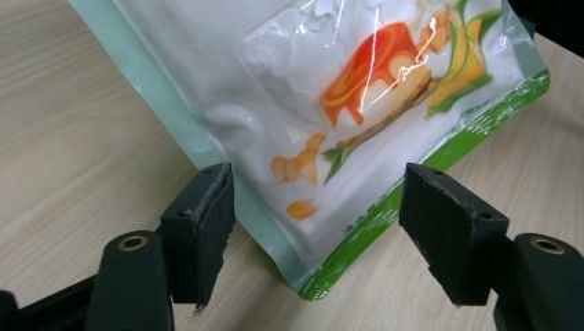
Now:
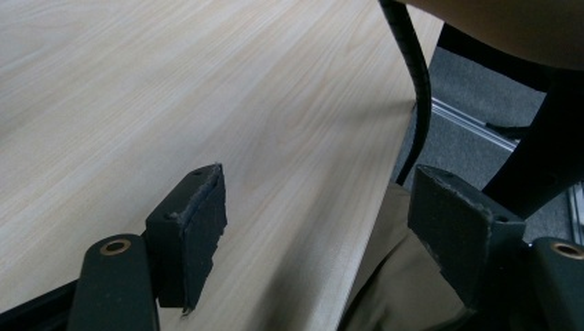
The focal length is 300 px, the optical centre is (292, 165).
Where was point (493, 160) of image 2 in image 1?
hidden
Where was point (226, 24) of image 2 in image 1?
hidden
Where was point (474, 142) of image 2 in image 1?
hidden
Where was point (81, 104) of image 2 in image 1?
hidden
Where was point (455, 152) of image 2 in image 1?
hidden
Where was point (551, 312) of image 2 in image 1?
on the gripper
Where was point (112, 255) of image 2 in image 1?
on the gripper
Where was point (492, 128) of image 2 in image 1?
hidden
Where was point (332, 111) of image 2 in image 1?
hidden
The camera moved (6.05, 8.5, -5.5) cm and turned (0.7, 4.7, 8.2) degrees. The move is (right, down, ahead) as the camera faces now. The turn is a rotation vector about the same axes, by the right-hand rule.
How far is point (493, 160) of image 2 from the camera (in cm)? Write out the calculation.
In image 1: hidden, so can't triangulate
Estimated depth ≈ 111.9 cm
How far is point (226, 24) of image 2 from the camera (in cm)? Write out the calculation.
In image 1: hidden, so can't triangulate
Estimated depth ≈ 23.6 cm
